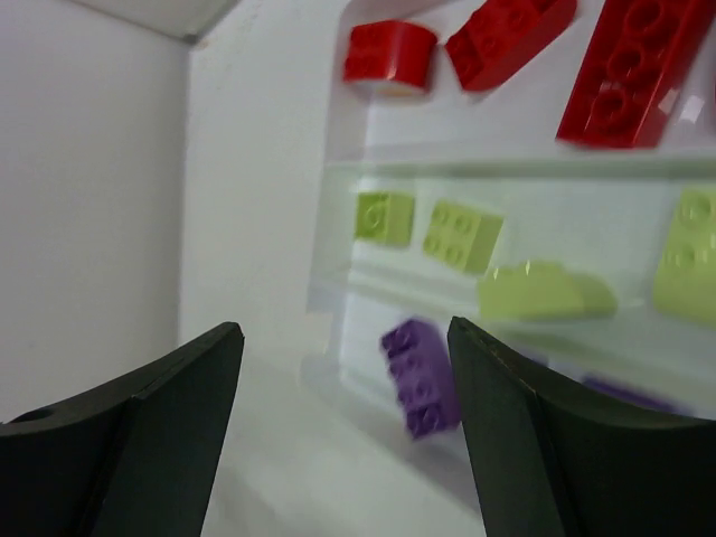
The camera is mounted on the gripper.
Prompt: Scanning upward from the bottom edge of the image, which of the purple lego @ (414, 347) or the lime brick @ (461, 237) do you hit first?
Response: The purple lego

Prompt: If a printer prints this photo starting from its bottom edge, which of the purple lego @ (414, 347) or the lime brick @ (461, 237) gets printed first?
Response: The purple lego

